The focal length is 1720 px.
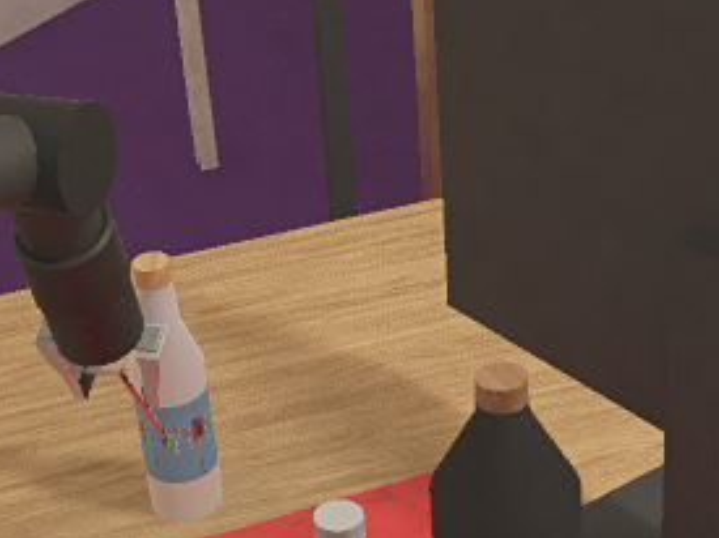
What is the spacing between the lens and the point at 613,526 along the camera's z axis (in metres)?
1.356

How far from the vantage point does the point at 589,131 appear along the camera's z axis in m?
1.258

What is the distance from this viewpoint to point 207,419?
4.520 ft

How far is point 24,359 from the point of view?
164.0 centimetres

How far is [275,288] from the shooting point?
1.723 meters

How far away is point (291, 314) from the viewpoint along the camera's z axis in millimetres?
1678
